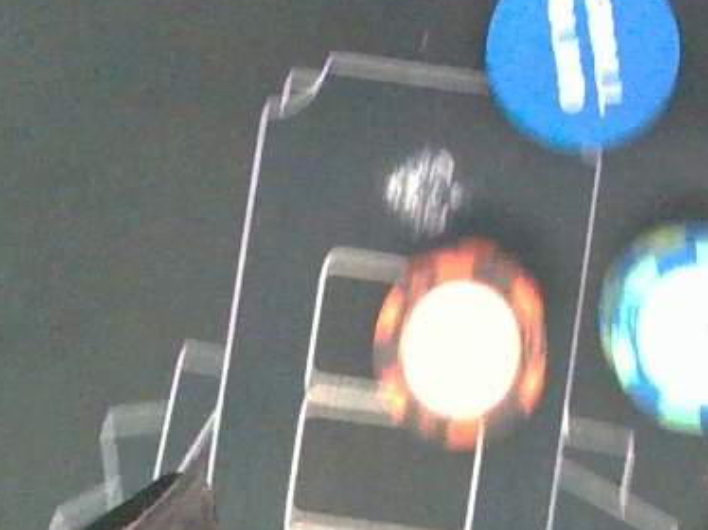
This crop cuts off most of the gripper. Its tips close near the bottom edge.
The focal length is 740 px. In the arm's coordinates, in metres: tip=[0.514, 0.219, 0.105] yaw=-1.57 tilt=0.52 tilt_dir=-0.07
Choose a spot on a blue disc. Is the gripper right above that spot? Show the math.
Blue disc: at (584, 31)
Going straight down, the gripper lands at: (442, 416)
Gap right in the image ≈ 0.037 m
Gap up in the image ≈ 0.094 m
Image right, in the arm's axes = (cos(yaw), sin(yaw)) = (cos(-1.57), sin(-1.57)) = (0.001, -1.000)
Image up, in the arm's axes = (-sin(yaw), cos(yaw)) = (1.000, 0.001)
Move = gap right × image right + gap up × image up = 0.037 × (0.001, -1.000) + 0.094 × (1.000, 0.001) = (0.094, -0.037) m
New position = tip + move = (0.514, 0.219) + (0.094, -0.037) = (0.608, 0.182) m
Distance to move = √(0.094² + (-0.037)²) = 0.101 m
Lined up (within 0.02 m)? 0.101 ≥ 0.02, so no
